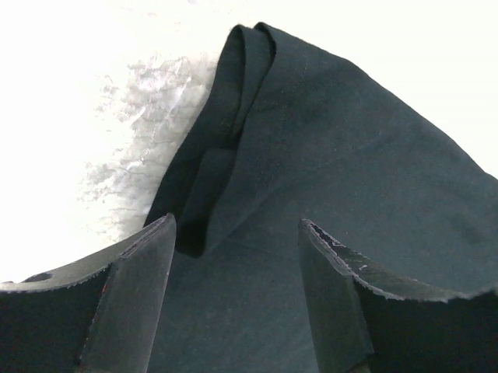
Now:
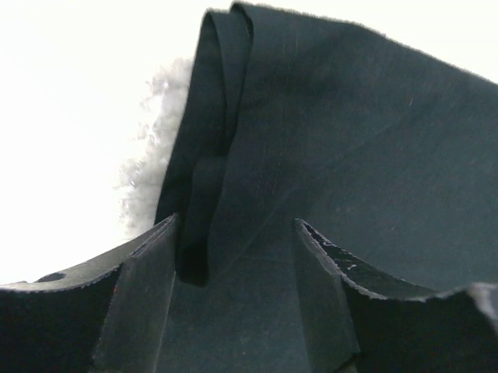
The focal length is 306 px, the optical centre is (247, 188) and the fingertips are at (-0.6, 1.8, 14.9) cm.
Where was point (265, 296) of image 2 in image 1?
[235, 277]
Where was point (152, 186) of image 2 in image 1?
[158, 165]
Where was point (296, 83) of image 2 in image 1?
[297, 100]
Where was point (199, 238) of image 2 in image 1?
[200, 216]
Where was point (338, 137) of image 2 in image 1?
[324, 149]
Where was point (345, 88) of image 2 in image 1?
[335, 112]
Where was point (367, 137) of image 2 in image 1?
[344, 153]
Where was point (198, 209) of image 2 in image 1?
[198, 191]
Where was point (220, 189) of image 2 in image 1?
[228, 177]
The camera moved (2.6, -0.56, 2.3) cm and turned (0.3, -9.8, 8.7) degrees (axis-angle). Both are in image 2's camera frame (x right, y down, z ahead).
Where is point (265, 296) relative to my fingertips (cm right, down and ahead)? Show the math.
In image 1: (235, 277)
Lens distortion: small
Corrected for the turn = (235, 277) rotated by (-0.3, 9.8, -8.7) degrees = (301, 277)
Disparity in x = 301 - 265 = 36 px
Pixels from centre = 301 - 247 = 54 px
Depth = (focal length * move right - pixels from centre * move ahead) / disparity = (306 * 2.6 - 54 * 2.3) / 36 = (795.6 - 124.2) / 36 = 671.4 / 36 = 18.6 cm
Right of the camera = (x - centre x) * depth / focal length = (265 - 247) * 18.6 / 306 = 1.1 cm
Down from the camera = (y - centre y) * depth / focal length = (296 - 188) * 18.6 / 306 = 6.6 cm
From the fingertips = (right, down, depth) - fingertips = (1.1, 6.6, 18.6) - (-0.6, 1.8, 14.9) = (1.7, 4.8, 3.7) cm
Between the fingers? no
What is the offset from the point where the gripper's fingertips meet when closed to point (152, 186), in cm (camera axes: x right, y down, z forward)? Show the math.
In image 1: (158, 165)
Lens distortion: small
Corrected for the turn = (158, 165) rotated by (-0.3, 9.8, -8.7) degrees = (210, 177)
Disparity in x = 210 - 152 = 58 px
Pixels from centre = 210 - 247 = -37 px
Depth = (focal length * move right - pixels from centre * move ahead) / disparity = (306 * 2.6 - (-37) * 2.3) / 58 = (795.6 - (-85.1)) / 58 = 880.7 / 58 = 15.2 cm
Right of the camera = (x - centre x) * depth / focal length = (152 - 247) * 15.2 / 306 = -4.7 cm
Down from the camera = (y - centre y) * depth / focal length = (186 - 188) * 15.2 / 306 = -0.1 cm
From the fingertips = (right, down, depth) - fingertips = (-4.7, -0.1, 15.2) - (-0.6, 1.8, 14.9) = (-4.1, -1.9, 0.3) cm
Between the fingers? no
